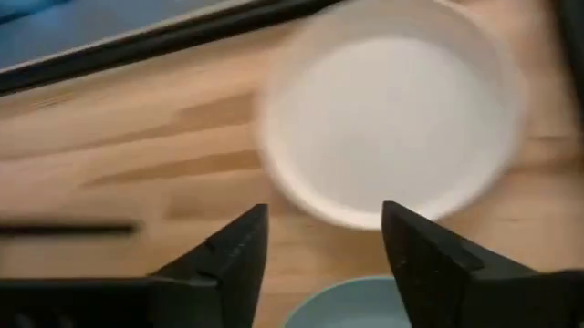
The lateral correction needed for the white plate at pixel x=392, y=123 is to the right.
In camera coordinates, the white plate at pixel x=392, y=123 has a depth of two hundred twenty millimetres.
